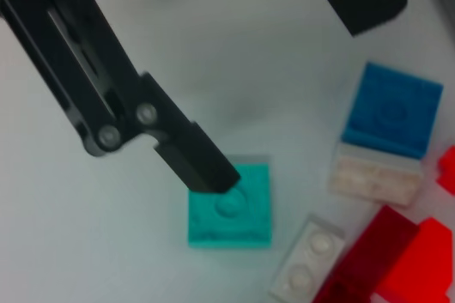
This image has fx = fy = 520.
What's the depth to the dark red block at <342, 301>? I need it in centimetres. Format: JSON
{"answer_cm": 19.1}
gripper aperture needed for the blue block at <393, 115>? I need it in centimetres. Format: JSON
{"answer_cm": 3.1}
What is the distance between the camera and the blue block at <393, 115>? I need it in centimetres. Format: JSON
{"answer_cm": 20.7}
